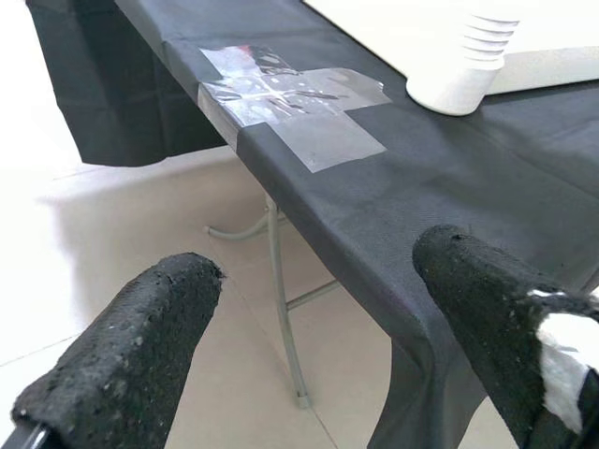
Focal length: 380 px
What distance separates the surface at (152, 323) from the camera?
6.7 centimeters
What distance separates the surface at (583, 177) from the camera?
23.4 centimeters
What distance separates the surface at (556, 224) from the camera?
19.8 centimeters
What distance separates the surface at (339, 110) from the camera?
24.7 centimeters
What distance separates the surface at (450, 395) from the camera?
14.2 centimeters
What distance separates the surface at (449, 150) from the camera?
23.5 centimeters
